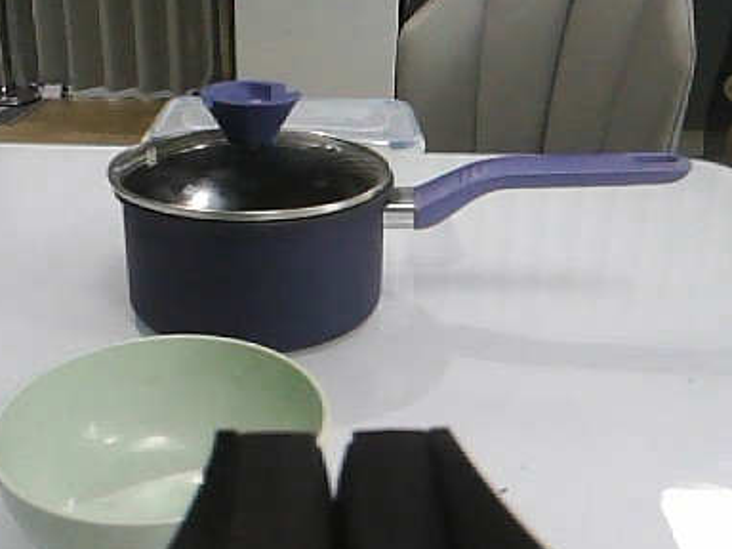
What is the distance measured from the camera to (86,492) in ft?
1.39

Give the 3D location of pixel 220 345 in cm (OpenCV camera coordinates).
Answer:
(-6.9, 3.4, 43.9)

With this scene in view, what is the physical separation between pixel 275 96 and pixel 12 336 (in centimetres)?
21.1

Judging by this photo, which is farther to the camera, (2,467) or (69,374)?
(69,374)

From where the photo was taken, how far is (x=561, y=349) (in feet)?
1.85

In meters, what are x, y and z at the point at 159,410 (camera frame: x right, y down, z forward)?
(-0.099, 0.065, 0.449)

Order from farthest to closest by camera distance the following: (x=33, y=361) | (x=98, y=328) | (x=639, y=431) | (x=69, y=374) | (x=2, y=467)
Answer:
1. (x=98, y=328)
2. (x=33, y=361)
3. (x=639, y=431)
4. (x=69, y=374)
5. (x=2, y=467)

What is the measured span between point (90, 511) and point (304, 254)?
17.7 cm

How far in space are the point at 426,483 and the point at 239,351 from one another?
33.9cm

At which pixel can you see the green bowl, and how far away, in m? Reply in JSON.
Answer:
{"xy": [142, 448], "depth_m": 0.451}

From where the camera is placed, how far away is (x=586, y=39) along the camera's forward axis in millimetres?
1543

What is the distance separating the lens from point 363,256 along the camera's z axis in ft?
1.80

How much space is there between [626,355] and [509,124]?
1105 millimetres

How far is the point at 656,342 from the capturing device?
580mm

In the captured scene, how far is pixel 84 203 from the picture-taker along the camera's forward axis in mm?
760

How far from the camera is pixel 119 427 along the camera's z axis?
0.45 m

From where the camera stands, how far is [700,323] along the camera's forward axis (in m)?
0.61

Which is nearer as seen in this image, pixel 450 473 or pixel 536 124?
pixel 450 473
